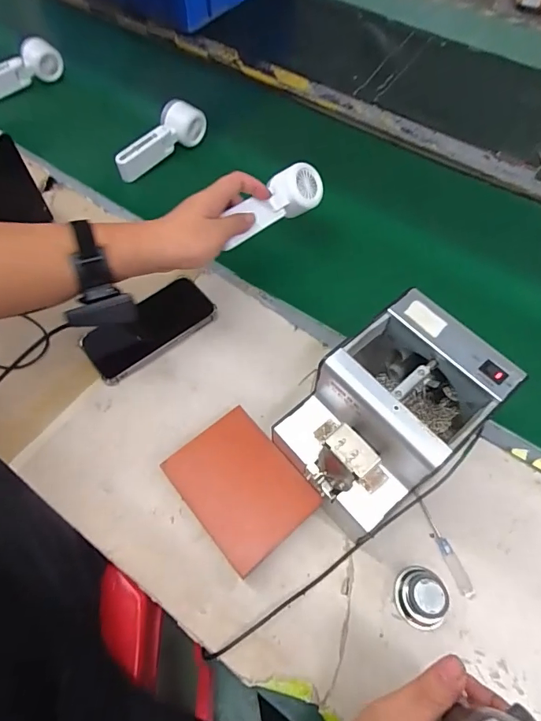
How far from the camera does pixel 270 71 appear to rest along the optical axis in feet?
2.888

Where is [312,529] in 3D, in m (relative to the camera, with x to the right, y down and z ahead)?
(0.042, 0.170, 0.459)

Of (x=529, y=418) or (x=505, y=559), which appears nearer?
(x=505, y=559)

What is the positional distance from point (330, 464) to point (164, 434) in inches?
7.85

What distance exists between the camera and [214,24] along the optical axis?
961 millimetres

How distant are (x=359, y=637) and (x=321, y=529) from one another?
3.76 inches

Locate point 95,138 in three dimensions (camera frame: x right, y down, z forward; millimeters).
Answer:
(-333, -424, 826)

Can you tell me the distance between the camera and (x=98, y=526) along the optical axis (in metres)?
0.449

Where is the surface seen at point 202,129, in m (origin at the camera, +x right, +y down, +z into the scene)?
(-0.116, -0.394, 0.744)

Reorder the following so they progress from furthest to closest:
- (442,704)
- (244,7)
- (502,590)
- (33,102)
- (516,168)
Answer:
(244,7) → (33,102) → (516,168) → (502,590) → (442,704)

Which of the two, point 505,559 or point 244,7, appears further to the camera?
point 244,7

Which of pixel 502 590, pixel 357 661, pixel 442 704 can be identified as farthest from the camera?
pixel 502 590

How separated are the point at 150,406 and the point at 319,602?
0.271m

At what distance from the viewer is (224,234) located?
18.50 inches

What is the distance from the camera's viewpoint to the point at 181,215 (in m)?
0.463

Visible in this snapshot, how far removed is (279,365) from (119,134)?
0.600m

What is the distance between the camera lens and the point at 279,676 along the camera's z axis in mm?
392

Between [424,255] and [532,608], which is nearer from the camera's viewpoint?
[532,608]

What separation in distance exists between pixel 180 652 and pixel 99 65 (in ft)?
4.129

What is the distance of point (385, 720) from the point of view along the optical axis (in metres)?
0.293

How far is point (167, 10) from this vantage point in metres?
1.202

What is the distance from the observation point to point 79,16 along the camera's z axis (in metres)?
1.052

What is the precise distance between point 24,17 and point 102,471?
122.9 centimetres
